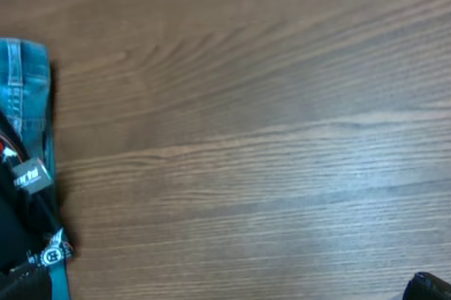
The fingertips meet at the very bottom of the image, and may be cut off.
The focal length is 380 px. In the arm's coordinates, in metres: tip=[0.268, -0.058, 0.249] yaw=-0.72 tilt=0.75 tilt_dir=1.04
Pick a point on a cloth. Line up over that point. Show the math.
Cloth: at (2, 66)
Going straight down, the gripper lands at: (278, 267)
Offset right in the picture ≈ -0.269 m
Offset up in the picture ≈ 0.194 m
Picture right, in the arm's axes = (cos(yaw), sin(yaw)) = (cos(-0.72), sin(-0.72)) = (0.752, -0.659)
Picture up, in the arm's axes = (-sin(yaw), cos(yaw)) = (0.659, 0.752)
Move = offset right * picture right + offset up * picture up = -0.269 * (0.752, -0.659) + 0.194 * (0.659, 0.752) = (-0.074, 0.323) m
New position = tip + move = (0.268, -0.058) + (-0.074, 0.323) = (0.194, 0.265) m
Distance to move = sqrt((-0.074)^2 + 0.323^2) = 0.331 m
Lined up before the move (within 0.02 m)? 0.331 >= 0.02, so no
